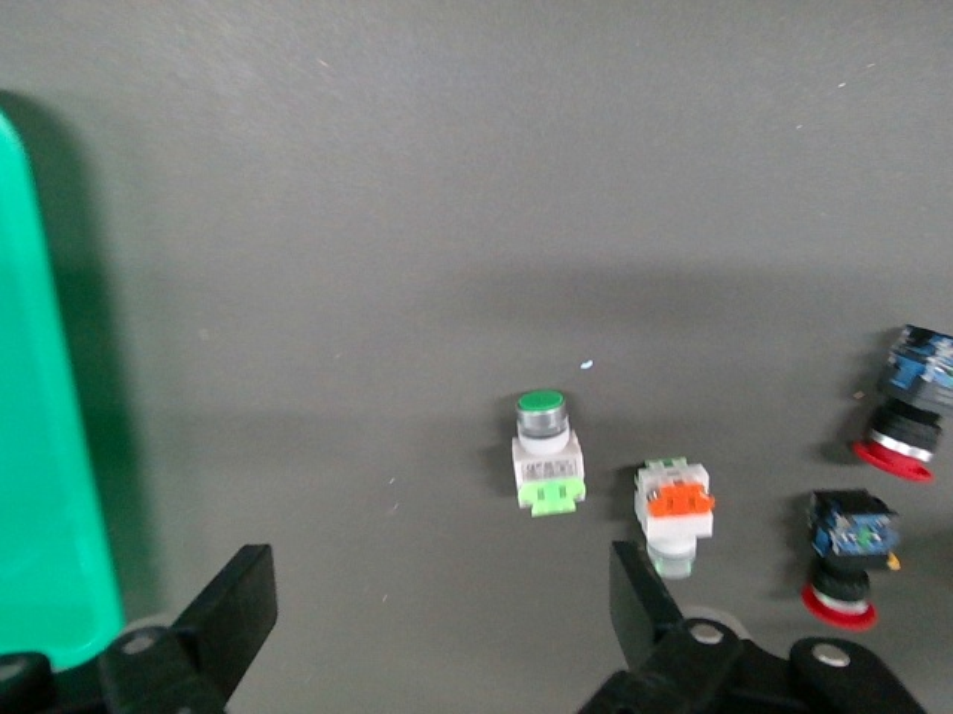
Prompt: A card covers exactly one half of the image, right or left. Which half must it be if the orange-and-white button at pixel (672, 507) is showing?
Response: Left

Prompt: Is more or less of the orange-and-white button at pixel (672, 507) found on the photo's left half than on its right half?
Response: Less

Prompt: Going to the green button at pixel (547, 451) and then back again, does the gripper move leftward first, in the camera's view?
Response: No

